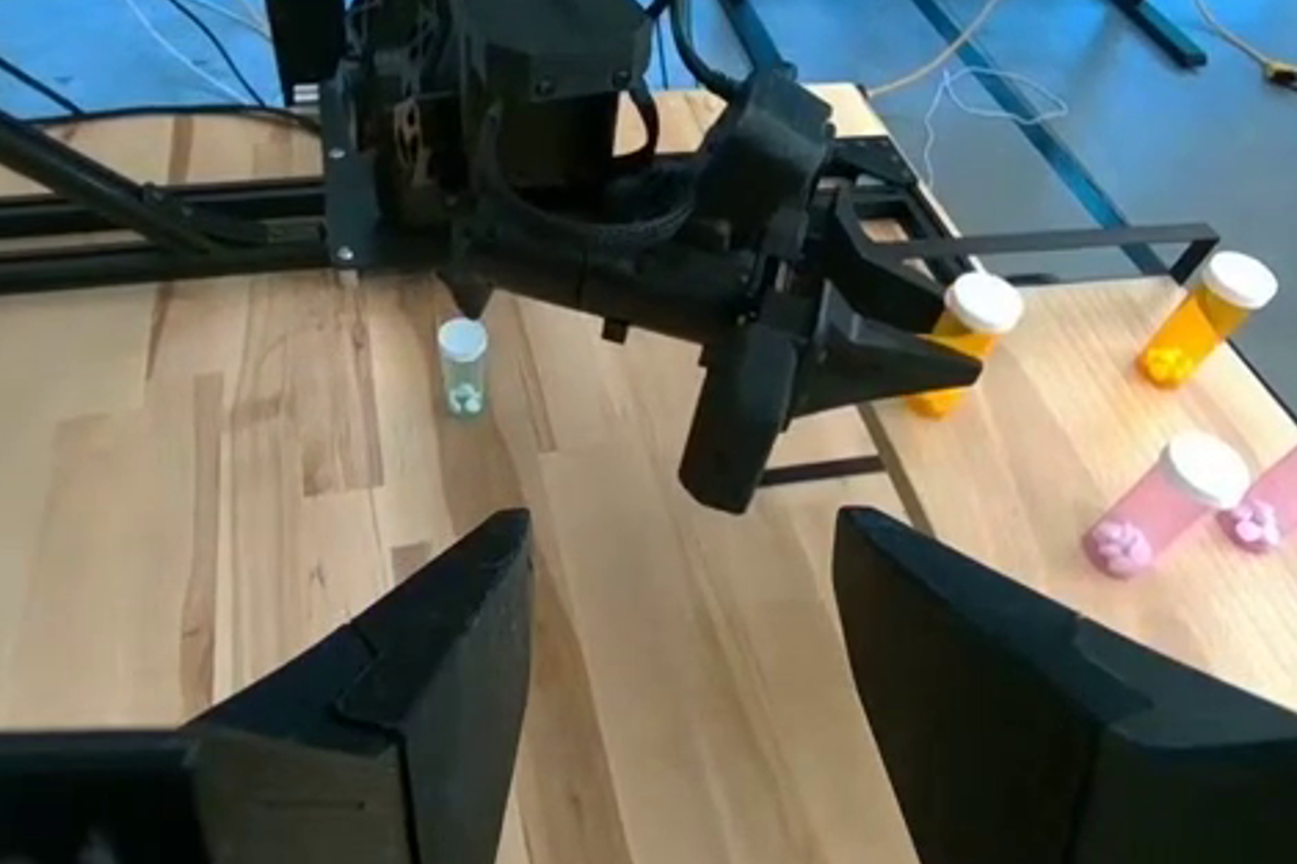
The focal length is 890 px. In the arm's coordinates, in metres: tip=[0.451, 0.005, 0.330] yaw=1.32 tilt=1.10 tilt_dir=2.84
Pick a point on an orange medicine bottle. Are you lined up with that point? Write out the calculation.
Orange medicine bottle: pixel (1232, 293)
Going straight down, the gripper lands: below the image
Gap right in the image: about 0.254 m
Gap up in the image: about 0.211 m
Image right, in the arm's axes = (cos(yaw), sin(yaw)) = (cos(1.32), sin(1.32)) = (0.248, 0.969)
Image up, in the arm's axes = (-sin(yaw), cos(yaw)) = (-0.969, 0.248)
Move = gap right * image right + gap up * image up = 0.254 * (0.248, 0.969) + 0.211 * (-0.969, 0.248) = (-0.141, 0.298) m
New position = tip + move = (0.451, 0.005) + (-0.141, 0.298) = (0.310, 0.303) m
Distance to move = sqrt((-0.141)^2 + 0.298^2) = 0.330 m
Lined up (within 0.02 m)? 0.330 >= 0.02, so no
